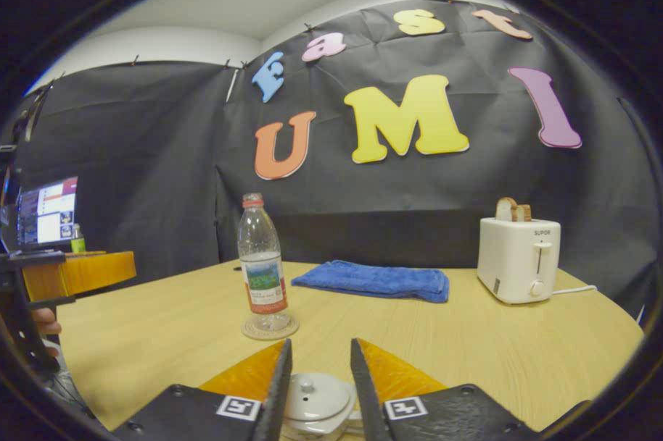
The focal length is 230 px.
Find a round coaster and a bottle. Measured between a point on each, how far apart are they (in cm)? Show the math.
Round coaster: at (254, 332), depth ≈ 30.8 cm
Bottle: at (258, 242), depth ≈ 31.2 cm
Difference across the image ≈ 15.4 cm
Depth difference = 31.2 - 30.8 = 0.4 cm
Distance = √(difference across the image² + depth difference²) = √(15.4² + 0.4²) = 15.4 cm
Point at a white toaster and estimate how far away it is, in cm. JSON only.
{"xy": [519, 243], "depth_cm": 27.0}
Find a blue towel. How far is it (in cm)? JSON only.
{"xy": [339, 276], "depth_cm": 54.0}
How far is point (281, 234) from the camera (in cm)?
81.3
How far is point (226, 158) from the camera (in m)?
0.931
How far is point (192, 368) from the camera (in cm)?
20.8
